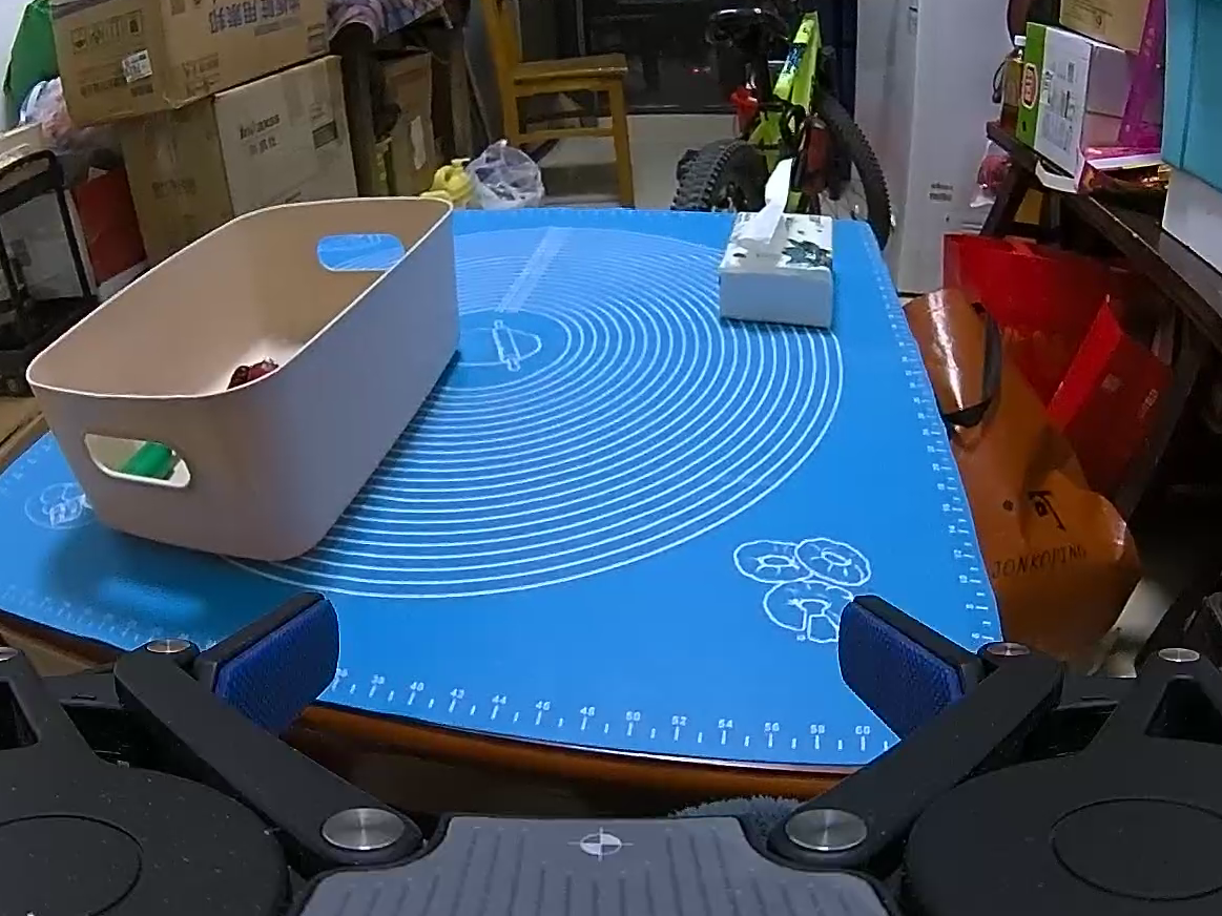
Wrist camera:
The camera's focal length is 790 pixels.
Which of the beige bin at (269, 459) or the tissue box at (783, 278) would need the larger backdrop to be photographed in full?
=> the beige bin
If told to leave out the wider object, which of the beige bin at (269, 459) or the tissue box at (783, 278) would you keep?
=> the tissue box
